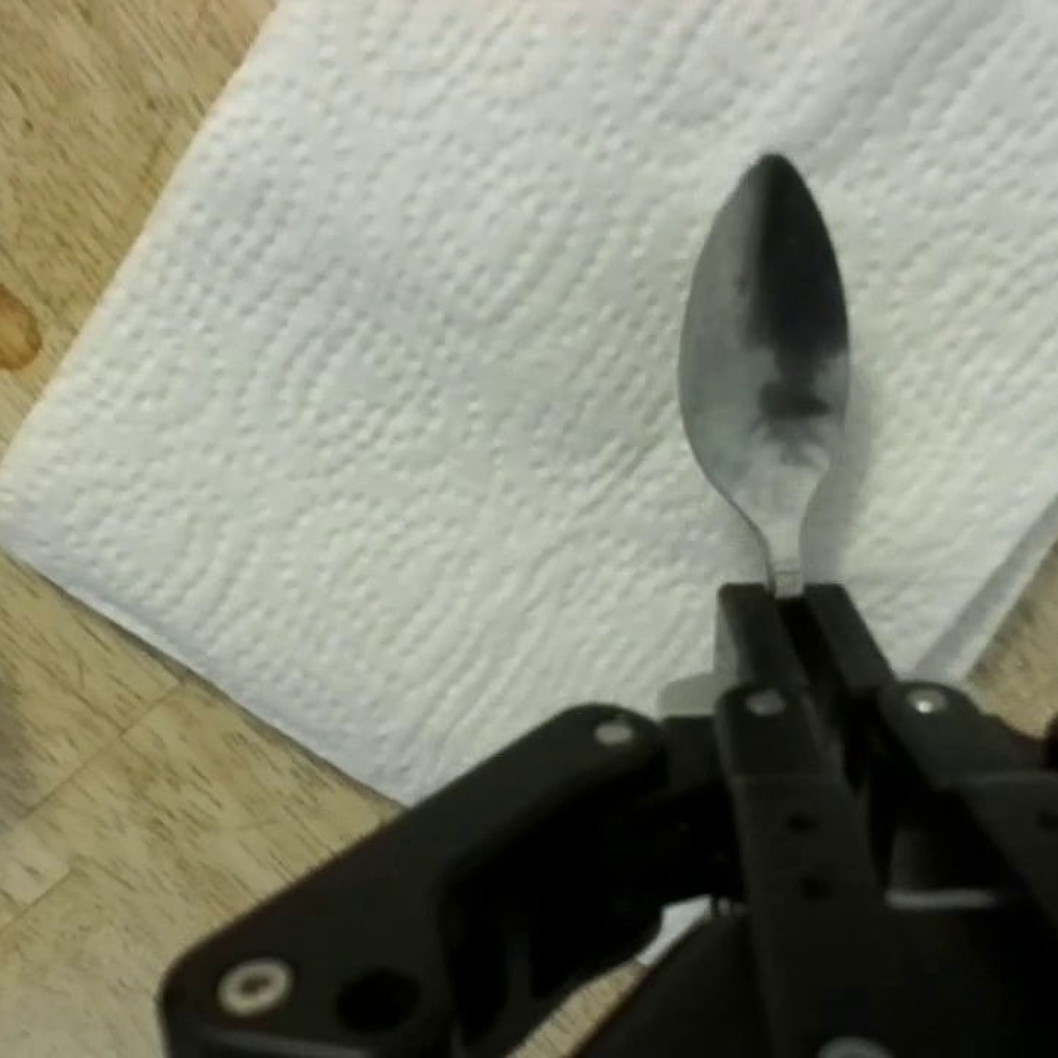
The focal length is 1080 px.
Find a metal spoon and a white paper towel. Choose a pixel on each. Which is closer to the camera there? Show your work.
Metal spoon: at (766, 310), depth: about 15.1 cm
White paper towel: at (347, 475), depth: about 18.2 cm
Compare the depths: 15.1 < 18.2
Closer to the camera: metal spoon
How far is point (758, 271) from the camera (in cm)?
14.9
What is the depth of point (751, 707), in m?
0.127
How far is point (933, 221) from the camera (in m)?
0.166
